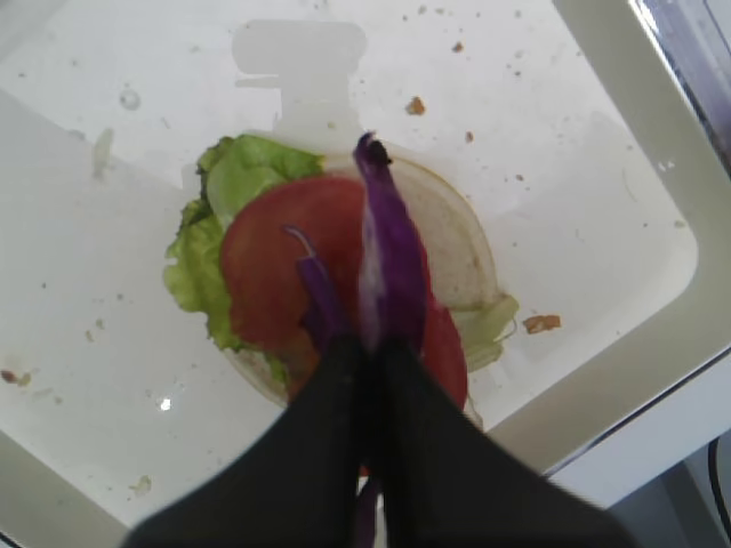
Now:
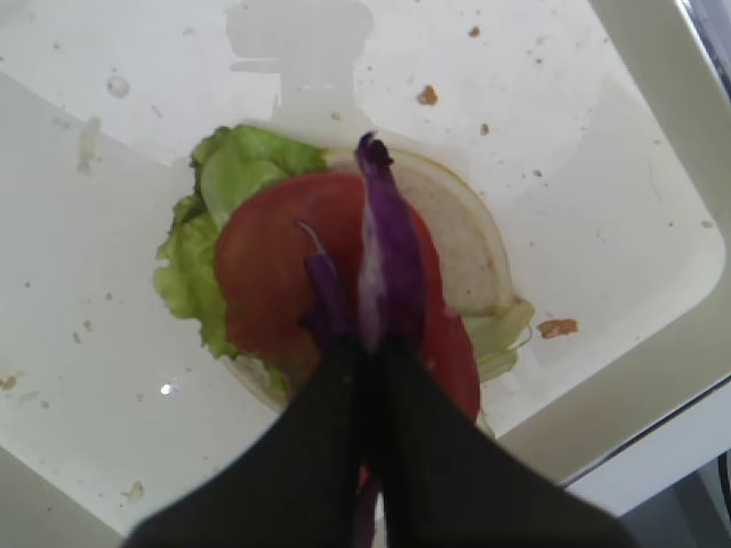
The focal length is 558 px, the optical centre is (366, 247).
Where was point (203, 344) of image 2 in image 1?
[209, 336]
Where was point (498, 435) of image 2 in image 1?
[488, 427]
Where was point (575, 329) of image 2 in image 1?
[558, 324]
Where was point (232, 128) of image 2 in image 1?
[235, 138]
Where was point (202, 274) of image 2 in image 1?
[208, 272]
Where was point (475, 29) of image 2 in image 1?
[458, 44]
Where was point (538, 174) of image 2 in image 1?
[520, 178]
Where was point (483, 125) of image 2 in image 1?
[468, 133]
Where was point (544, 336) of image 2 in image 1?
[529, 331]
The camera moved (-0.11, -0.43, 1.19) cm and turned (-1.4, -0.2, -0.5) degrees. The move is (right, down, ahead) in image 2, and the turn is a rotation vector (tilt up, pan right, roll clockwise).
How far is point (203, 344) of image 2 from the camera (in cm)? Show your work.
Match in image 1: (209, 336)
Lens distortion: small
With the camera's turn undone = (209, 336) rotated by (1.4, 0.2, 0.5) degrees = (211, 321)
Shift in y = 321 - 344 = -23 px
Pixels from centre = 321 - 247 = 74 px
Depth = (focal length * move down - pixels from centre * move ahead) / shift = (558 * (-0.43) - 74 * 1.19) / (-23) = (-239.94 - 88.06) / (-23) = -328 / (-23) = 14.3 cm
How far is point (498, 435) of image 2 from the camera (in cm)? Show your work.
Match in image 1: (488, 427)
Lens distortion: small
With the camera's turn undone = (488, 427) rotated by (1.4, 0.2, 0.5) degrees = (488, 413)
Shift in y = 413 - 435 = -22 px
Pixels from centre = 413 - 247 = 166 px
Depth = (focal length * move down - pixels from centre * move ahead) / shift = (558 * (-0.43) - 166 * 1.19) / (-22) = (-239.94 - 197.54) / (-22) = -437.48 / (-22) = 19.9 cm
